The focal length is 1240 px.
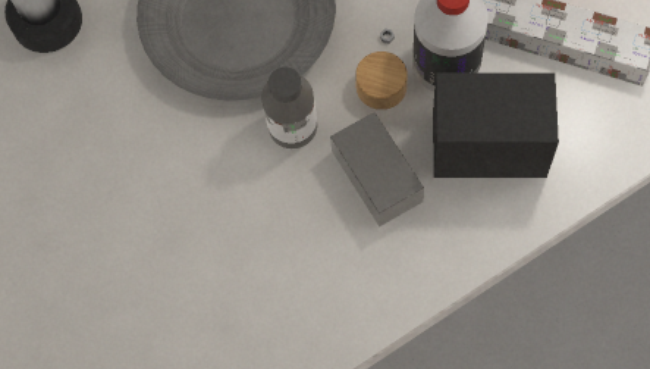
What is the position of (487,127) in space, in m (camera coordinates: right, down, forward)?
(0.147, -0.052, 1.119)

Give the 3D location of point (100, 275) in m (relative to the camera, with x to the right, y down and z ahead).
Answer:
(-0.213, 0.086, 1.186)

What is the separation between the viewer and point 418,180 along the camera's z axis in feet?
3.808

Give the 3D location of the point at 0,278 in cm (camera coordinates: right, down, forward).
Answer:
(-30.9, 8.9, 118.9)

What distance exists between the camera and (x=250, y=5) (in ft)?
4.177

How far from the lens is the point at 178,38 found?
1.260m

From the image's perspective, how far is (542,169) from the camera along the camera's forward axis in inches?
46.30

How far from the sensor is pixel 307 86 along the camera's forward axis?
115.6 centimetres

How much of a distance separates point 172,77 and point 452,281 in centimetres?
34.0

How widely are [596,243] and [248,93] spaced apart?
3.126ft

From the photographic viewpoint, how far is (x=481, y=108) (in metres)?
1.126

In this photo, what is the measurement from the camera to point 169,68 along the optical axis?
123.6 cm

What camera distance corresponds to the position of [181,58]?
1249 mm

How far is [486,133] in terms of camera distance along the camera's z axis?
3.665ft
